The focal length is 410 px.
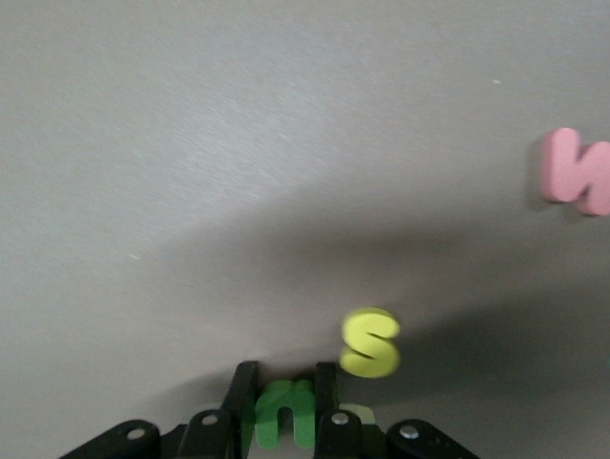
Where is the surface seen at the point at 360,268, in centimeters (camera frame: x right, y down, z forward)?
(2.1, 1.5, 15.3)

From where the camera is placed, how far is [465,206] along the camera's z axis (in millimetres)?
150

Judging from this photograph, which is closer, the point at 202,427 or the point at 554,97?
the point at 202,427

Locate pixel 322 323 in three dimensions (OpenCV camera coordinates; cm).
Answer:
(0.7, 3.6, 15.5)

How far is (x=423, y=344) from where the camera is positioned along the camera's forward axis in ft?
0.509

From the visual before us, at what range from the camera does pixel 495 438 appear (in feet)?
0.517

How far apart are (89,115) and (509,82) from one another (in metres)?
0.154

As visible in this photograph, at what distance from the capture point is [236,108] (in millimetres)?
148

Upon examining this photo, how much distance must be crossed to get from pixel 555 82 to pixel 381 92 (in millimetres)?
63

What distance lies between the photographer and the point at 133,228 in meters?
0.154

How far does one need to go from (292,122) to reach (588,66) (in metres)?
0.108

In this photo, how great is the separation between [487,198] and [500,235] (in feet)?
0.049

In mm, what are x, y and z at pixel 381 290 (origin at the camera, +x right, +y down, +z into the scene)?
(29, 23, 153)

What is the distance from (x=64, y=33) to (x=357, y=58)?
0.349 ft

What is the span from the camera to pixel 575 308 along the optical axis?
15.2 cm

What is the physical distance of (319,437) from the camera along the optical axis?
10.8 centimetres

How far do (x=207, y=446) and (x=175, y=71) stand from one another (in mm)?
123

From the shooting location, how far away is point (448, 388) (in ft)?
0.513

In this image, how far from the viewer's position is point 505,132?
147 millimetres

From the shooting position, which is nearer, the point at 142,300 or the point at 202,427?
the point at 202,427

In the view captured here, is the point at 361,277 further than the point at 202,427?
Yes
